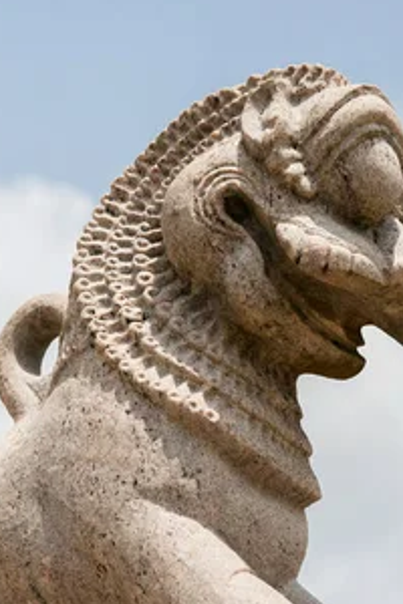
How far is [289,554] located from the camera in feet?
14.5

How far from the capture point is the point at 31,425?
176 inches

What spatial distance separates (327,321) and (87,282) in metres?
0.69

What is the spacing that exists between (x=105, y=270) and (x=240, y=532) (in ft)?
2.82

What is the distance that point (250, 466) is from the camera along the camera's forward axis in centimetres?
433

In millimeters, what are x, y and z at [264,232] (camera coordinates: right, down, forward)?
(177, -194, 4488)

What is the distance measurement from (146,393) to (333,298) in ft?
1.96

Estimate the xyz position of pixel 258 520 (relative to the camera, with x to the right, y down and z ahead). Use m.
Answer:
(0.15, 0.59, 4.32)

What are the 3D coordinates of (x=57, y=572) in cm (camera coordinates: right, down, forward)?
(-38, 72, 423)

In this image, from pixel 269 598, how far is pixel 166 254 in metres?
1.08

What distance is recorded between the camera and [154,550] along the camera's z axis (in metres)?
4.08

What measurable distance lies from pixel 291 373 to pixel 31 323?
1029 mm

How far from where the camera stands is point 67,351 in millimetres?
4505

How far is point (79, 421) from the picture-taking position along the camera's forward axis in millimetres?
4291

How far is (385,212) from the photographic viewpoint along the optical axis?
446 centimetres

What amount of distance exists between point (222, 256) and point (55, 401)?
2.00 feet

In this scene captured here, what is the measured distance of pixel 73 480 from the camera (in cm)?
422

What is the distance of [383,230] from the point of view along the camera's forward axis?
14.7 ft
